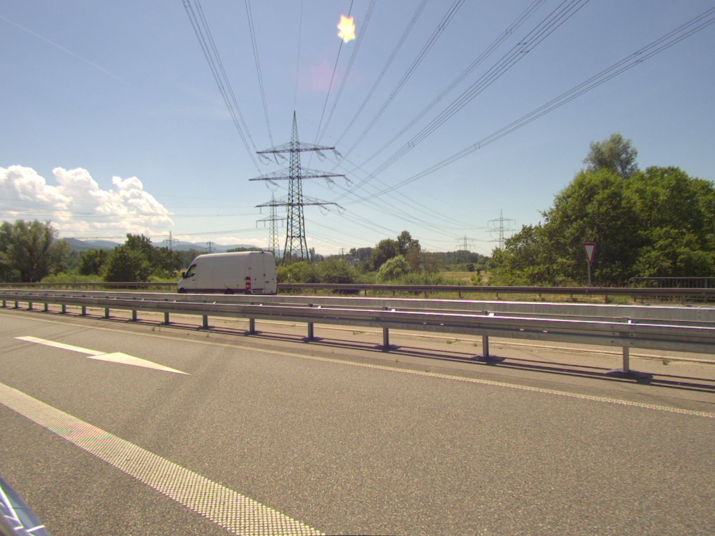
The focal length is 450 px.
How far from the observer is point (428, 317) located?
7638mm

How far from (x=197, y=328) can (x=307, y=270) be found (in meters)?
9.49

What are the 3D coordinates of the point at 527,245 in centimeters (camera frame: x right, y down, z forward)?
(1532, -198, 4045)

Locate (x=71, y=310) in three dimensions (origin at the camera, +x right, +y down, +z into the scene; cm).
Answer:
(-1312, 191, 2033)

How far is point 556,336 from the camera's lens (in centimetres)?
637

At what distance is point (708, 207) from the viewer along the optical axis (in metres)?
34.2

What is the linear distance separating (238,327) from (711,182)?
40105 millimetres

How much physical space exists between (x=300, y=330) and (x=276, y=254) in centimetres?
980

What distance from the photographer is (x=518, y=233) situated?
4187 centimetres

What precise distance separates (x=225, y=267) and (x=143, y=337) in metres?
12.3

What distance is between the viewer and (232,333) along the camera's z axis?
35.7 feet

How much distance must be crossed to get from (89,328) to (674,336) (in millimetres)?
13648

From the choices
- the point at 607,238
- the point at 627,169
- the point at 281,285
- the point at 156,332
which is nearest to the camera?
the point at 156,332

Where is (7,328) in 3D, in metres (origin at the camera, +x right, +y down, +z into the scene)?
(-10.53, 1.76, 13.31)

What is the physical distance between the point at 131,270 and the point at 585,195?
6266 centimetres

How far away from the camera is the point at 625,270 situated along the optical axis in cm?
3214

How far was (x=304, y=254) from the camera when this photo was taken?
2159cm

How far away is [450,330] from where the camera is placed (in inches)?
289

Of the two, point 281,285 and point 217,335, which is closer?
point 217,335

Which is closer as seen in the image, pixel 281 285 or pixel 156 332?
pixel 156 332

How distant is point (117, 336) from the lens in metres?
10.9

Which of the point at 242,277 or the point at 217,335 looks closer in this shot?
the point at 217,335

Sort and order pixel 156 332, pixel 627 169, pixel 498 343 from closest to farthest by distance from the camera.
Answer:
pixel 498 343 → pixel 156 332 → pixel 627 169
